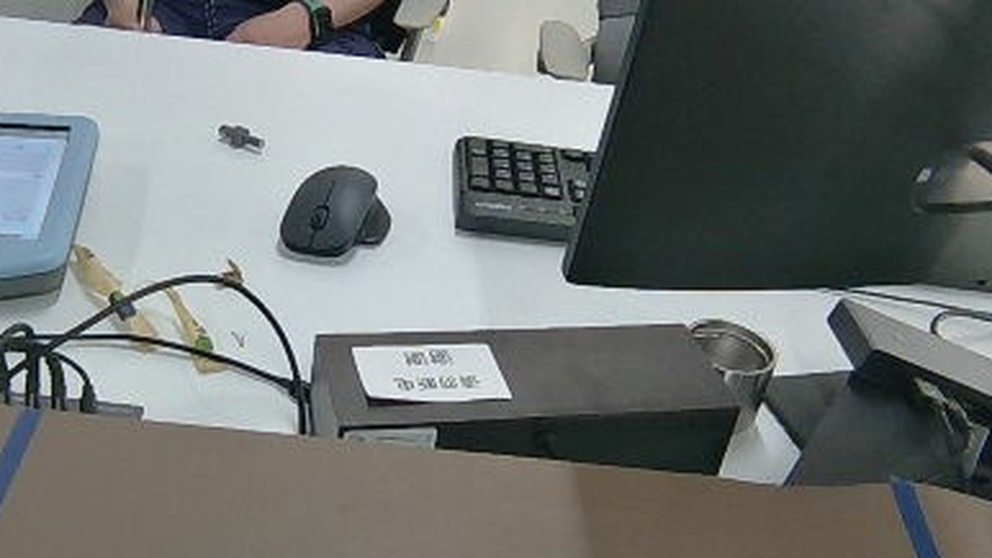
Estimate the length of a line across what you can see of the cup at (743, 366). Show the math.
Real span ≈ 5.8 cm
Endpoints: (721, 318), (760, 403)
Span in the image = √((760 − 721)² + (403 − 318)²) = 94 px
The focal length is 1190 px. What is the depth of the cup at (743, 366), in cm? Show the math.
Depth = focal length × real span ÷ span in the image = 1190 × 5.8 ÷ 94 = 73.4 cm
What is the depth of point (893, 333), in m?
0.744
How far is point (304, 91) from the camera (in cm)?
108.6
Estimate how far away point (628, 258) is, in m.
0.606
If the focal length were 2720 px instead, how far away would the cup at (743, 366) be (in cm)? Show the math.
Depth = focal length × real span ÷ span in the image = 2720 × 5.8 ÷ 94 = 167.8 cm
